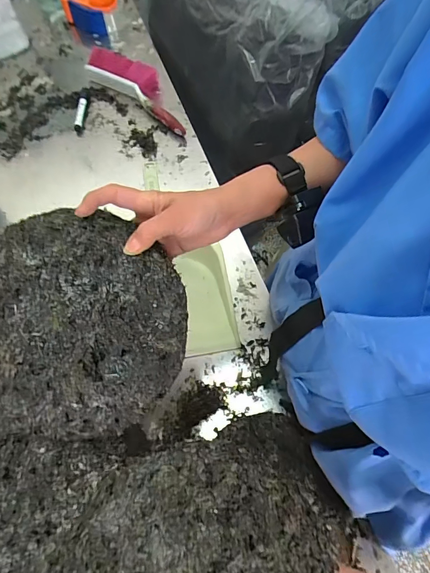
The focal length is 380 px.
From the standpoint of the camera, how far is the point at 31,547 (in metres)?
0.367

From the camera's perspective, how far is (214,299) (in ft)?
2.139

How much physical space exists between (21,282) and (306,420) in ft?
1.092

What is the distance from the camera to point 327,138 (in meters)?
0.373

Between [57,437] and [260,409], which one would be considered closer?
[57,437]

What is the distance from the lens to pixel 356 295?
0.259m

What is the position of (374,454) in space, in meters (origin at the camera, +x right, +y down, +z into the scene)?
(0.136, 0.143, 0.320)

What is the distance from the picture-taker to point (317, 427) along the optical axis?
0.416 metres

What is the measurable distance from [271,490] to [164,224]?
0.242 m

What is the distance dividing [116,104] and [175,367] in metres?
0.768

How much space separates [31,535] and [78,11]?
1.153 meters

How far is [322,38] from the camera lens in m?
0.831

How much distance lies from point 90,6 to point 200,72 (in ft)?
1.042

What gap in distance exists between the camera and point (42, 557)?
365 mm

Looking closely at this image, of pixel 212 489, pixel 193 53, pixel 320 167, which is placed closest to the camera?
pixel 212 489

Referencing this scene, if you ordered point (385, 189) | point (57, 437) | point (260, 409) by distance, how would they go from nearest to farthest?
point (385, 189) < point (57, 437) < point (260, 409)

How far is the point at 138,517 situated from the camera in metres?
0.297

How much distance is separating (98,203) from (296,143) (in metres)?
0.870

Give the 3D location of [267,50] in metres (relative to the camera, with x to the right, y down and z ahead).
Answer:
(0.117, -0.528, 0.841)

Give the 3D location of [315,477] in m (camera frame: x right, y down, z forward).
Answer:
(0.138, 0.263, 0.517)

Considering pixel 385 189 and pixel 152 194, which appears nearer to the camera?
pixel 385 189

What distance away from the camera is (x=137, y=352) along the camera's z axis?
1.148ft
